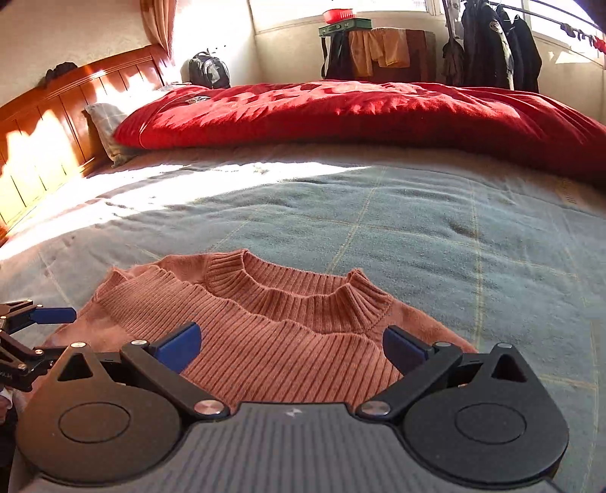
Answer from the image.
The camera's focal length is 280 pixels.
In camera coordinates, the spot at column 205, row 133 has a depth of 75.2 centimetres.
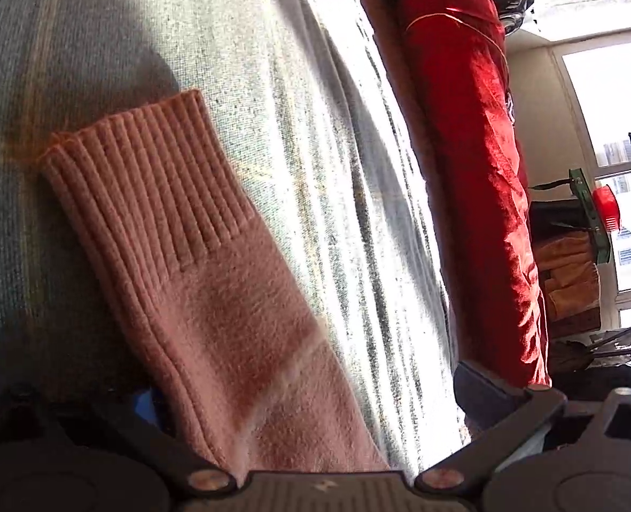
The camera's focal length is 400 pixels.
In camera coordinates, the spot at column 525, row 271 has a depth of 61.4 centimetres.
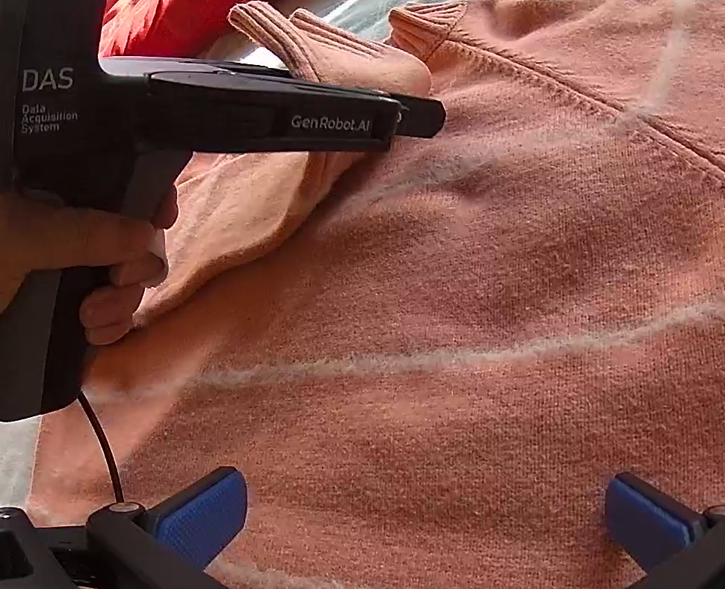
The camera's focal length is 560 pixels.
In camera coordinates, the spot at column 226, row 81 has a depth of 16.1 centimetres.
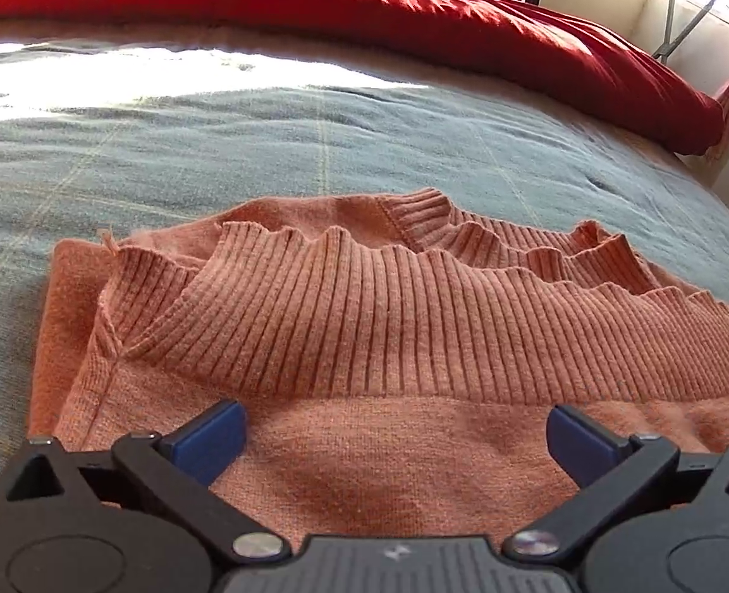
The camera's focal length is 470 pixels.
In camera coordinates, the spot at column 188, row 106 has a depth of 35.2 centimetres.
